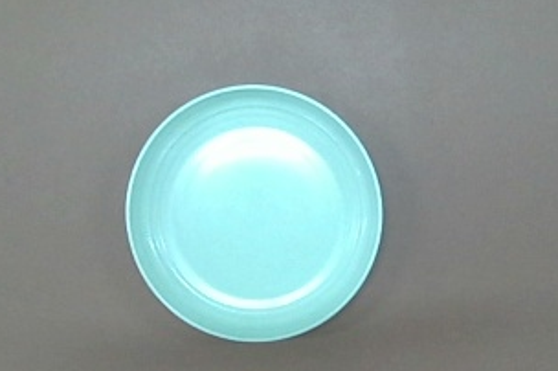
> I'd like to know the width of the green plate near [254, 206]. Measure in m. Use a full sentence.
Edge to edge, the green plate near [254, 206] spans 0.195m.
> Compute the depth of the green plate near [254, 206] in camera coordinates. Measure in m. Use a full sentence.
Measured from the camera, the green plate near [254, 206] is 0.566m away.
